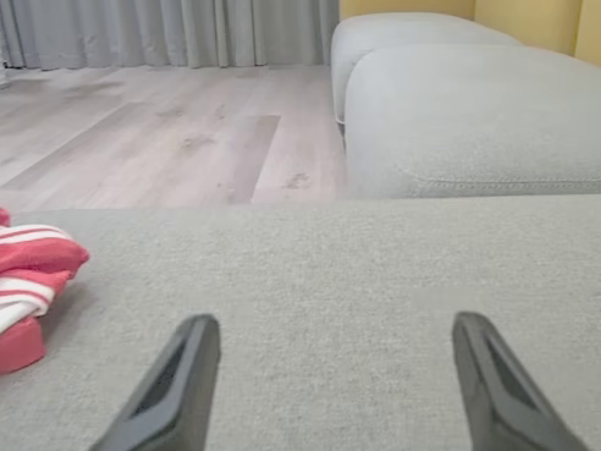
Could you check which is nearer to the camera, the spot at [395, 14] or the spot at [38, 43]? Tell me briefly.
The spot at [395, 14], it seems.

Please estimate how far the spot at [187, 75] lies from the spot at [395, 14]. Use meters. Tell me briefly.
1.34 m

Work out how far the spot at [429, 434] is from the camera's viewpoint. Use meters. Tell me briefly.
Somewhere near 0.23 m.

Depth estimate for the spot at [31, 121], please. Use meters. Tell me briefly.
Depth: 2.45 m.

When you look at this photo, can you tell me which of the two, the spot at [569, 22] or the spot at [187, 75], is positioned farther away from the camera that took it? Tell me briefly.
Farther: the spot at [187, 75]

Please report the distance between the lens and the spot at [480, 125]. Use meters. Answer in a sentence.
I'd say 0.77 m.

